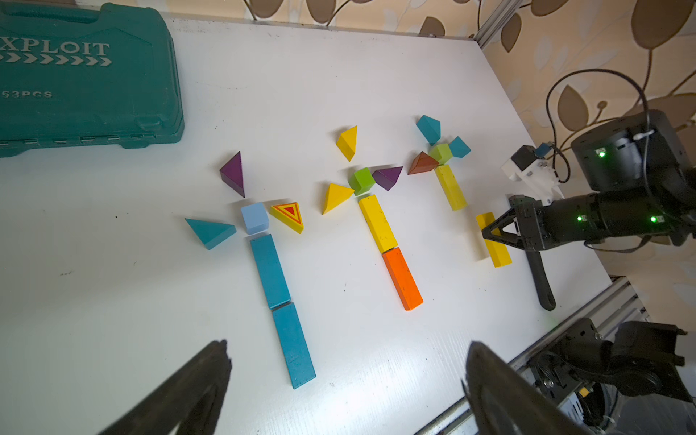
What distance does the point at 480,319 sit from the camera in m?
0.417

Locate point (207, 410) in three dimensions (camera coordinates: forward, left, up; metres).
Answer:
(0.082, 0.048, -0.062)

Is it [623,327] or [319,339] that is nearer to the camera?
[319,339]

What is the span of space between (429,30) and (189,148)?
0.680m

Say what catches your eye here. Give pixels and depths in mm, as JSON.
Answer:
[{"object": "pale blue cube", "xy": [255, 218], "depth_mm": 324}, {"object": "green cube", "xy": [361, 180], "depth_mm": 399}]

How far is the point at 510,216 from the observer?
0.404m

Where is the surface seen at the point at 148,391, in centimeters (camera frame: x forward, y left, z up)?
(26.0, 21.4, -17.6)

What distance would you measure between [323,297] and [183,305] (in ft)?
0.567

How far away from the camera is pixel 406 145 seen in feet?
1.630

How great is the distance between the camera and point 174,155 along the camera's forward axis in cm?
34.6

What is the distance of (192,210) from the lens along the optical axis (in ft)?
1.085

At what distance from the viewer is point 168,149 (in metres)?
0.346

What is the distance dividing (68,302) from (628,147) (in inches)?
24.33

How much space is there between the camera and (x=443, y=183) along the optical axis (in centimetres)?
49.0

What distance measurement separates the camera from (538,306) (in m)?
0.469

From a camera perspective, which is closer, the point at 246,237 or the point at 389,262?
the point at 246,237

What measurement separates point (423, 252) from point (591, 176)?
0.764 feet

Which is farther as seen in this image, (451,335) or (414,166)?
(414,166)
